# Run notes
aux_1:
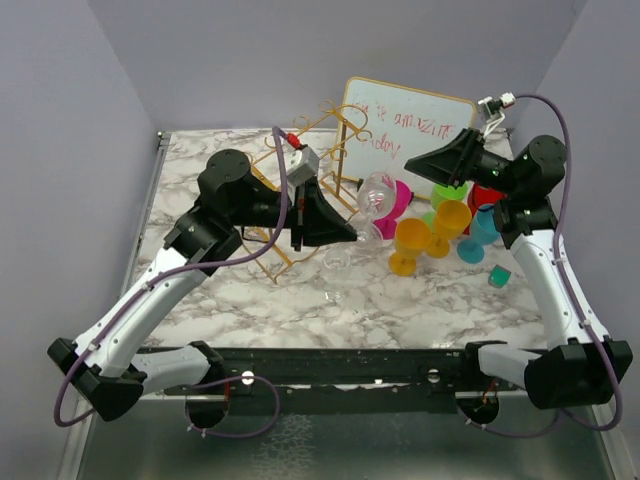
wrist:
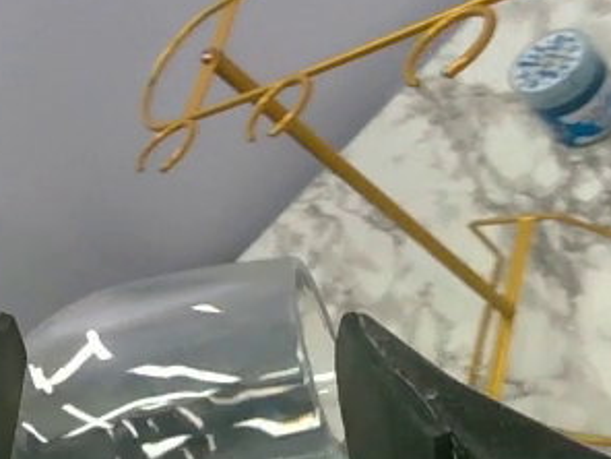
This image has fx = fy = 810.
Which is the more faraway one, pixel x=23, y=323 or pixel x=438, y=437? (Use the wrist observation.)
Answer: Pixel x=23, y=323.
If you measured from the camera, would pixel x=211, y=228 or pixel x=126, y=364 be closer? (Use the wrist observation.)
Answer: Pixel x=126, y=364.
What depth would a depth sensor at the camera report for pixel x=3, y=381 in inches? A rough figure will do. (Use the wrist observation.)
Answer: 5in.
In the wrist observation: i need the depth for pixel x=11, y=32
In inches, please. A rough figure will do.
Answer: 30in.
